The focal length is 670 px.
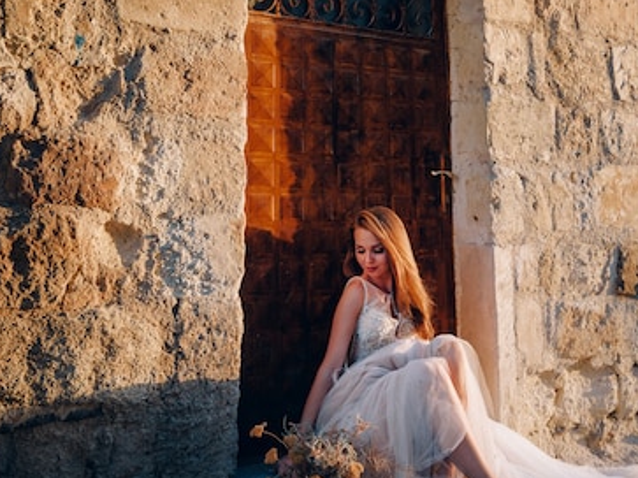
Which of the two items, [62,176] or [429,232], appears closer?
[62,176]

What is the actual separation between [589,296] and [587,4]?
4.78ft

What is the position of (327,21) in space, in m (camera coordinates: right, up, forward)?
(0.04, 1.00, 3.15)

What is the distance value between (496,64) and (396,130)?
54 centimetres

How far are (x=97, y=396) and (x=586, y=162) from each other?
2523 mm

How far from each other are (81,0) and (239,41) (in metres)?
0.60

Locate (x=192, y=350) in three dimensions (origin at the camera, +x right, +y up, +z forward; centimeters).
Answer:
(-46, -40, 238)

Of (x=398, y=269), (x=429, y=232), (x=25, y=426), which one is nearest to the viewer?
(x=25, y=426)

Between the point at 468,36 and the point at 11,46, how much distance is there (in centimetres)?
204

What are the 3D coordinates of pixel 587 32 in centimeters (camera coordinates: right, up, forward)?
(133, 102, 349)

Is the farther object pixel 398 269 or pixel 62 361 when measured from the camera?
pixel 398 269

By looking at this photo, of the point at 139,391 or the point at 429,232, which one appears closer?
the point at 139,391

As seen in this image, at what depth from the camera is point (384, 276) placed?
9.37 feet

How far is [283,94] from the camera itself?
3015 millimetres

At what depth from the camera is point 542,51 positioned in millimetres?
3346

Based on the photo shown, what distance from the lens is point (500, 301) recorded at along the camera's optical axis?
3051mm

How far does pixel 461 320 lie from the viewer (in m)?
3.20

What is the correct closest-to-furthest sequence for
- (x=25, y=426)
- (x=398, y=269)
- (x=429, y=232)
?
(x=25, y=426), (x=398, y=269), (x=429, y=232)

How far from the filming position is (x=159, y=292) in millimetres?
2359

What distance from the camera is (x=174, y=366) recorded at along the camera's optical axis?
235 cm

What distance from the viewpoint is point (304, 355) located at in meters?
2.97

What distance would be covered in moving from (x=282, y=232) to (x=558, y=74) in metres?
1.57

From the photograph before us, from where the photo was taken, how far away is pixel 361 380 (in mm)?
2520
